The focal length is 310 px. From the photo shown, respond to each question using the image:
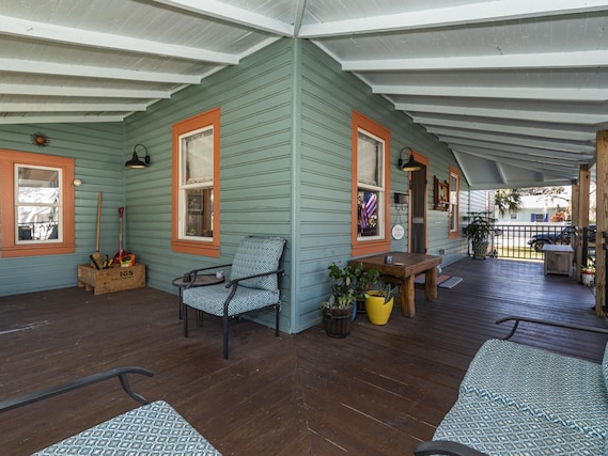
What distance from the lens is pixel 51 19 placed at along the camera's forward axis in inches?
103

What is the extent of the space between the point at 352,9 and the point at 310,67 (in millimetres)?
783

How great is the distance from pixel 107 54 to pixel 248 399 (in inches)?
146

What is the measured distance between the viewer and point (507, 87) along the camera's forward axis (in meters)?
3.48

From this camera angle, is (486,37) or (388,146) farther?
(388,146)

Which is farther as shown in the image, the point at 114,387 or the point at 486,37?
the point at 486,37

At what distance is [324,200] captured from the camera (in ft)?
11.7

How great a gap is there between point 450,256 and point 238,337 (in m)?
6.71

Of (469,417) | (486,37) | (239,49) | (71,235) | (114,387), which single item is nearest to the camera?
(469,417)

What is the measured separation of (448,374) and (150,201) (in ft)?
16.4

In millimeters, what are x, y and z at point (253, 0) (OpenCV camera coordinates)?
(-419, -1913, 2569)

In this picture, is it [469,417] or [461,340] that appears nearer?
[469,417]

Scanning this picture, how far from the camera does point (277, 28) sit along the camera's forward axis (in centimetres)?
291

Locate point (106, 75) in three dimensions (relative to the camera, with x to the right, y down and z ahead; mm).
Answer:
(-2294, -1776, 3563)

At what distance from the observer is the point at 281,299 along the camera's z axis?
3318 millimetres

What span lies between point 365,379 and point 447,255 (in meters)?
6.38

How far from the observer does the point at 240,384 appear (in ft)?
7.28

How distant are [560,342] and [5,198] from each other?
743 centimetres

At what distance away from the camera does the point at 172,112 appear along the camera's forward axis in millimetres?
4794

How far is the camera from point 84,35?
9.12ft

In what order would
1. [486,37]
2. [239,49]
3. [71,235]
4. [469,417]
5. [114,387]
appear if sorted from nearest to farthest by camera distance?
[469,417], [114,387], [486,37], [239,49], [71,235]

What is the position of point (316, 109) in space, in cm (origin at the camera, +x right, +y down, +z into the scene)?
(15, -133, 343)

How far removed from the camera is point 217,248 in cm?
406
